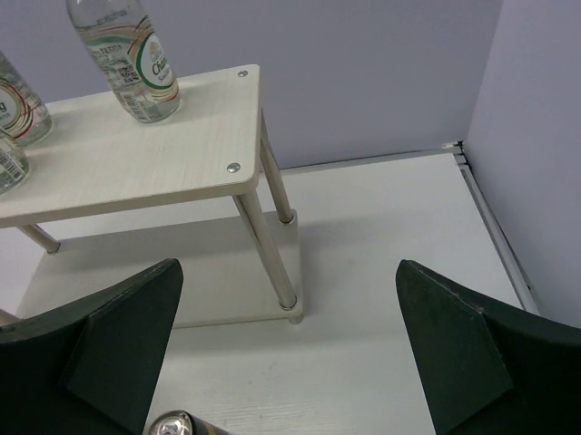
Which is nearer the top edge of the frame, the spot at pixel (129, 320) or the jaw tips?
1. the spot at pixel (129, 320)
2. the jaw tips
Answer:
2
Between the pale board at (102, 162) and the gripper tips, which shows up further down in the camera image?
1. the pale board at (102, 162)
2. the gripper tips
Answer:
2
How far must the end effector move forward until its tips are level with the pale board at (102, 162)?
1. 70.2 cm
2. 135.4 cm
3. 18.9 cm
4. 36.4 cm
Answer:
3
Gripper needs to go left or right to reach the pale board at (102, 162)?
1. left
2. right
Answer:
1
